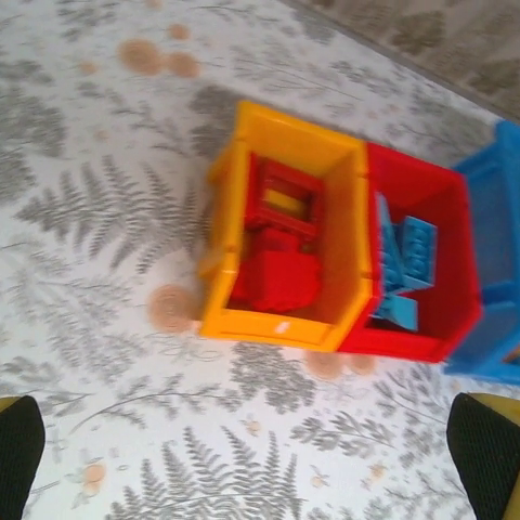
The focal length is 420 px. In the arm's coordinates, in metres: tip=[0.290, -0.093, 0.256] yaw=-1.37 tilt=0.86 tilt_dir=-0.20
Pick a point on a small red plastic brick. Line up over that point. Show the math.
Small red plastic brick: pixel (283, 282)
Spot straight below the gripper: (106, 405)
Error right in the picture ≈ 0.118 m
Error up in the picture ≈ 0.089 m
Picture right, in the arm's axes = (cos(yaw), sin(yaw)) = (cos(-1.37), sin(-1.37)) = (0.199, -0.980)
Picture up, in the arm's axes = (-sin(yaw), cos(yaw)) = (0.980, 0.199)
Move = error right × picture right + error up × picture up = 0.118 × (0.199, -0.980) + 0.089 × (0.980, 0.199) = (0.111, -0.098) m
Goal = tip + move = (0.290, -0.093) + (0.111, -0.098) = (0.401, -0.191) m
Length of the move = √(0.111² + (-0.098)²) = 0.148 m
Lined up already (within 0.02 m)? 0.148 ≥ 0.02, so no
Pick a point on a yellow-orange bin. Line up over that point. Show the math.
Yellow-orange bin: pixel (332, 156)
Spot straight below the gripper: (106, 405)
Error right in the picture ≈ 0.166 m
Error up in the picture ≈ 0.206 m
Picture right, in the arm's axes = (cos(yaw), sin(yaw)) = (cos(-1.37), sin(-1.37)) = (0.199, -0.980)
Picture up, in the arm's axes = (-sin(yaw), cos(yaw)) = (0.980, 0.199)
Move = error right × picture right + error up × picture up = 0.166 × (0.199, -0.980) + 0.206 × (0.980, 0.199) = (0.235, -0.122) m
Goal = tip + move = (0.290, -0.093) + (0.235, -0.122) = (0.525, -0.215) m
Length of the move = √(0.235² + (-0.122)²) = 0.265 m
Lined up already (within 0.02 m)? 0.265 ≥ 0.02, so no
